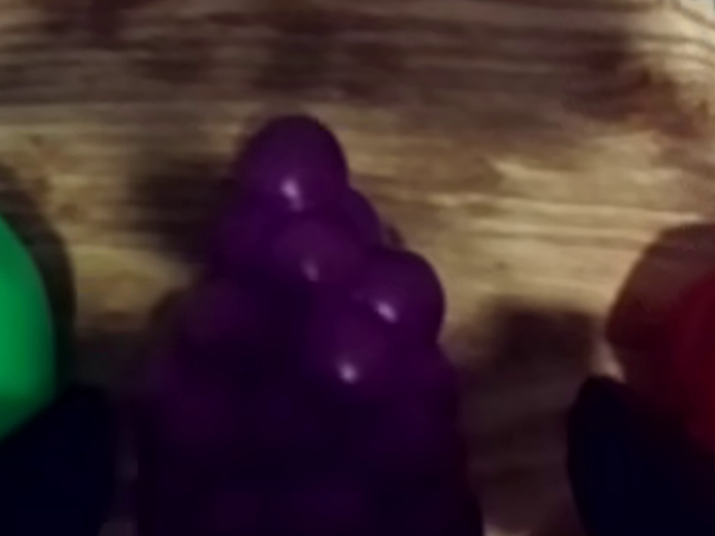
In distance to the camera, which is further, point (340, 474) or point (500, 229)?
point (500, 229)

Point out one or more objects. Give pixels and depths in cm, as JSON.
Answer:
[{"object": "board", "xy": [338, 23], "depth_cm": 13.8}]

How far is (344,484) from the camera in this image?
10.1 centimetres

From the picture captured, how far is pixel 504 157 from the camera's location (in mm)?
144

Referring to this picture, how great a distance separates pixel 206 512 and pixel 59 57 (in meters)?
0.10

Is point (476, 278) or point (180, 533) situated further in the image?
point (476, 278)

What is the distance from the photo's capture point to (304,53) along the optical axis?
0.14 meters

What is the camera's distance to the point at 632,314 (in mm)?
147

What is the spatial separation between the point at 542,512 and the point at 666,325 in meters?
0.05

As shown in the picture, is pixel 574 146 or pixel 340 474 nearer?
pixel 340 474

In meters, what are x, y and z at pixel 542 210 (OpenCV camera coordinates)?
(0.037, -0.012, 0.145)

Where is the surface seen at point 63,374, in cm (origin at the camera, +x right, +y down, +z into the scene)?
(-6.4, 2.3, 14.9)

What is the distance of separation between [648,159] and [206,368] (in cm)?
9.9

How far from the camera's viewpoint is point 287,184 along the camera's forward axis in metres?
0.11

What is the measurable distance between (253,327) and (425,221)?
0.05 meters

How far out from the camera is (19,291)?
109 millimetres

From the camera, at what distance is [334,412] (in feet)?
0.34

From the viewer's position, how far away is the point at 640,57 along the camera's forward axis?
0.455 ft
